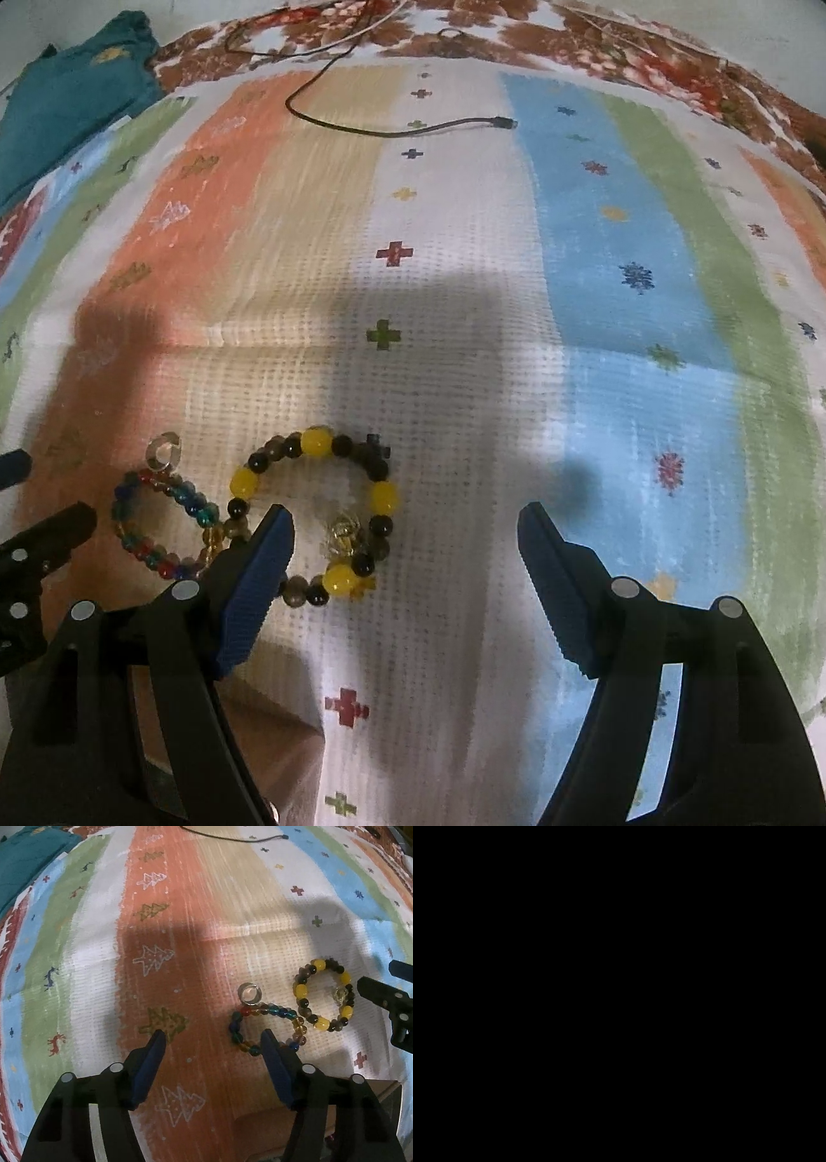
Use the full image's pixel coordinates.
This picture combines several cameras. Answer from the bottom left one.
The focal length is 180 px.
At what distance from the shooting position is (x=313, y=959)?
171 millimetres

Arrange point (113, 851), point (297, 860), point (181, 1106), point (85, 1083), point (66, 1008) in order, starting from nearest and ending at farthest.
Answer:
point (85, 1083), point (181, 1106), point (66, 1008), point (297, 860), point (113, 851)

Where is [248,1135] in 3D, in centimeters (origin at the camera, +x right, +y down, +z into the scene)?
(3.6, 12.7, 12.4)

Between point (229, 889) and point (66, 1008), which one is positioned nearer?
point (66, 1008)

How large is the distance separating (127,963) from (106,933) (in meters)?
0.053

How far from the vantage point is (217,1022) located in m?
0.155

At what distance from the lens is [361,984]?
11.3cm

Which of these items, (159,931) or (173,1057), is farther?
(159,931)

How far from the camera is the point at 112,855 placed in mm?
236

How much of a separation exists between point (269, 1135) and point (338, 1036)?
119mm

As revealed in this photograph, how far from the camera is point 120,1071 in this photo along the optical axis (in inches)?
2.90

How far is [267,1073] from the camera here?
0.142 meters

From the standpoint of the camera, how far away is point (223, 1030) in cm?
15.3

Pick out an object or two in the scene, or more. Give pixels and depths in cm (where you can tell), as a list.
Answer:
- box (382,1092)
- striped cloth (91,969): 17.0 cm
- multicolour bead bracelet (265,1026)
- silver ring (250,994)

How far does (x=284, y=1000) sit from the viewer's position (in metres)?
0.161

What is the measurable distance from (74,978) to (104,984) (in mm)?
49

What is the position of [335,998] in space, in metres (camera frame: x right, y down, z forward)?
(0.137, 0.006, 0.158)

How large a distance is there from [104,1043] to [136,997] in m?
0.056
